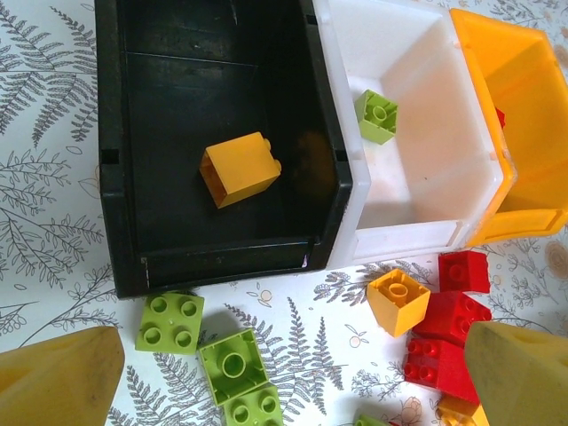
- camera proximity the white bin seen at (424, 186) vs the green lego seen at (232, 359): green lego
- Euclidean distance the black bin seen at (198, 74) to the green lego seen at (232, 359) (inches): 7.8
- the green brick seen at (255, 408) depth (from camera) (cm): 19.0
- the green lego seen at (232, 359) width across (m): 0.031
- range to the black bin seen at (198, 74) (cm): 25.5
